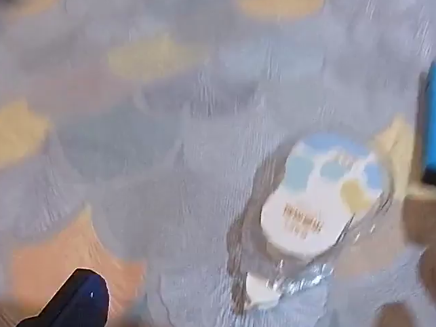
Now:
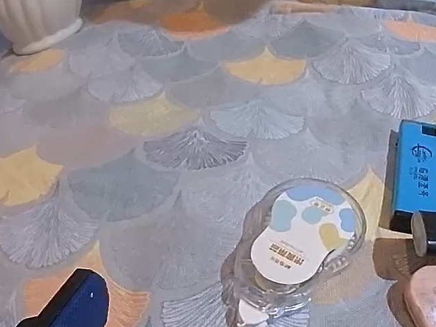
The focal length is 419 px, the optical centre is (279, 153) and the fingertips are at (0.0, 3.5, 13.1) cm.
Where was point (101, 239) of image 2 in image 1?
[93, 202]
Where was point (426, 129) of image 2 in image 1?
out of view
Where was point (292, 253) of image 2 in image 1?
[309, 218]
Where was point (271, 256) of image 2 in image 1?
[285, 221]
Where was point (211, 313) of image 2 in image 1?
[216, 288]
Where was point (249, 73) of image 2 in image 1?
[262, 9]
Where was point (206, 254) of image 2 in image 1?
[210, 217]
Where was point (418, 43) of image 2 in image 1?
out of view
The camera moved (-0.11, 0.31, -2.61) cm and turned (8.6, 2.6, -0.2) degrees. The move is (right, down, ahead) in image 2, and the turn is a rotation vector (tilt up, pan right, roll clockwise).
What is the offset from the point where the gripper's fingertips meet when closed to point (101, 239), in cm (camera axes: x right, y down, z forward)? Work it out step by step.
Match in image 1: (93, 202)
Lens distortion: large, but it has little effect on this depth
With the camera's turn undone = (93, 202) rotated by (-8.6, -2.6, 0.2) degrees = (63, 269)
Shift in x = 63 − 101 = -38 px
Pixels from centre = 63 − 279 = -216 px
Depth = (focal length × move right − pixels from centre × move ahead) / shift = (419 × (-0.11) − (-216) × (-2.61)) / (-38) = (-46.09 − 563.76) / (-38) = -609.85 / (-38) = 16.0 cm
Right of the camera ≈ -7.4 cm
Down from the camera ≈ 3.6 cm
Offset = (right, down, depth) − fingertips = (-7.4, 3.6, 16.0) − (0.0, 3.5, 13.1) = (-7.4, 0.1, 2.9) cm
Between the fingers? no
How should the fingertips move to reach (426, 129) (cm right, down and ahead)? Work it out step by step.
Match in image 1: out of view, so can't triangulate
Depth by eye ≈ 23.6 cm
Right of the camera ≈ 8.7 cm
Down from the camera ≈ -1.4 cm
Offset = (right, down, depth) − fingertips = (8.7, -1.4, 23.6) − (0.0, 3.5, 13.1) = (8.7, -4.9, 10.5) cm
Between the fingers? no
